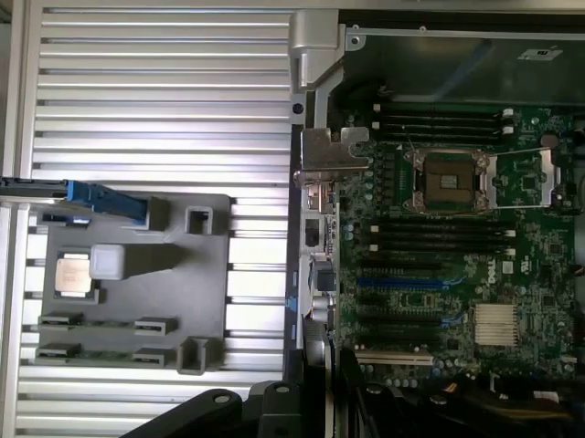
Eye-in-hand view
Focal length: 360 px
Between the spot at pixel (447, 413) and the spot at pixel (434, 143), which is nearer the lens? spot at pixel (447, 413)
Depth reading at the spot at pixel (531, 233)? (Unit: centimeters) 40.2
Compute the norm of the vector from the spot at pixel (400, 214) to the spot at pixel (434, 143). (Unit: centimeters) 9.1
Length of the straight line joining the spot at pixel (547, 238) and the spot at pixel (531, 233)? (Unit: centimeters) 1.8
Along the viewing direction, how far away is the spot at pixel (171, 312)? (Unit: centimeters) 41.9
